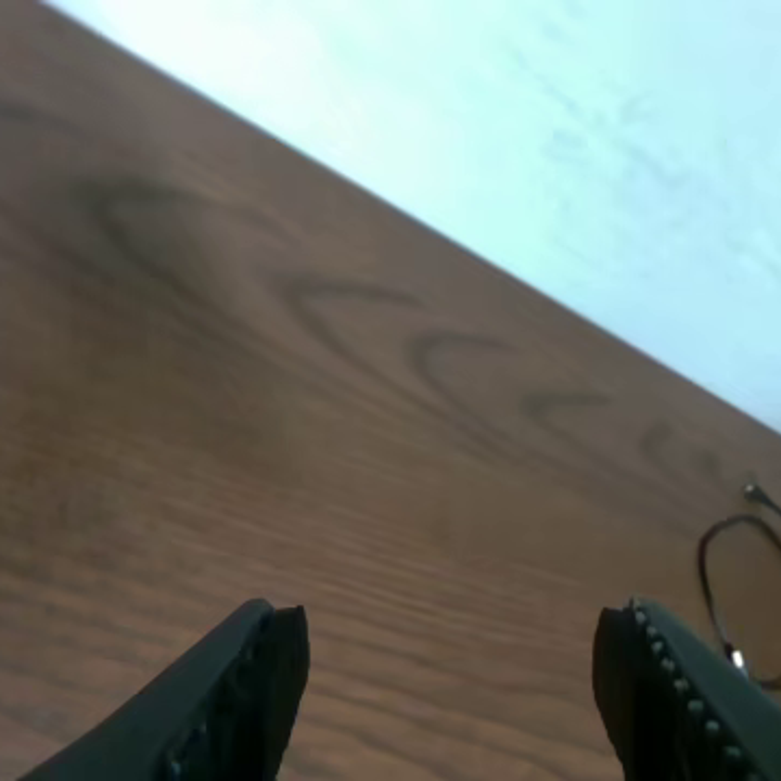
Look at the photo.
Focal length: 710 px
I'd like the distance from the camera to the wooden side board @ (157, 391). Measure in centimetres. 34.0 cm
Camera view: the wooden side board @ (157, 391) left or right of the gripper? left
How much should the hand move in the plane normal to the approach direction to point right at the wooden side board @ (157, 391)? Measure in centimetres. 14.3 cm to the left and 7.8 cm down
